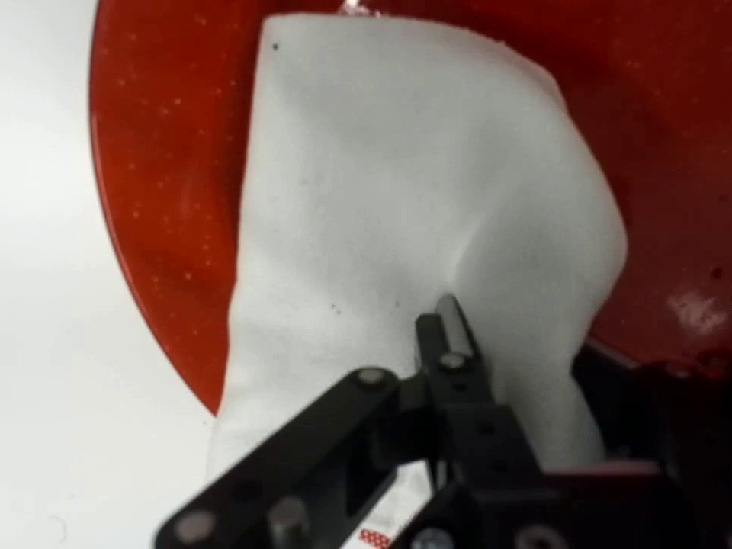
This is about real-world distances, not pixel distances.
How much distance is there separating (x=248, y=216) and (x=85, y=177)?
0.267 feet

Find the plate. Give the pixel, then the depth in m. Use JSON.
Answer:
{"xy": [157, 190], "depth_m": 0.173}

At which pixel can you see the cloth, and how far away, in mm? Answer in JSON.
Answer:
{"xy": [389, 190], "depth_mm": 161}

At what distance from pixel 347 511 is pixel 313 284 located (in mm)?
75

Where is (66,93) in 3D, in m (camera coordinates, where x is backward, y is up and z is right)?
(-0.196, 0.062, -0.102)

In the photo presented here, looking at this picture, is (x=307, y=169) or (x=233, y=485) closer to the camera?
(x=233, y=485)

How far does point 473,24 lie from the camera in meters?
0.156

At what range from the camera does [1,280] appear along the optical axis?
0.776 feet

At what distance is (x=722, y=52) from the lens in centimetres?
14.9

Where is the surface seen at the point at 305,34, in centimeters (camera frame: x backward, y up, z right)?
(-15.1, 6.4, -1.6)

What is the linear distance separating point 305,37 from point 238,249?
70mm

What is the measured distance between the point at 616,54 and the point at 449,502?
0.132 meters

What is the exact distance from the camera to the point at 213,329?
19.3cm

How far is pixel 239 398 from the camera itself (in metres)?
0.178

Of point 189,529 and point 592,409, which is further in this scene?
point 592,409

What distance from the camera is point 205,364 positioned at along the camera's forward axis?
7.74 inches

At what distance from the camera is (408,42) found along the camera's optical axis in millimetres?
149

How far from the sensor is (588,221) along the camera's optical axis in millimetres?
140

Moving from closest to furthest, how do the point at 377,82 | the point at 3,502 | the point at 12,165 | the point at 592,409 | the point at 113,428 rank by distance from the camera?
1. the point at 592,409
2. the point at 377,82
3. the point at 12,165
4. the point at 113,428
5. the point at 3,502
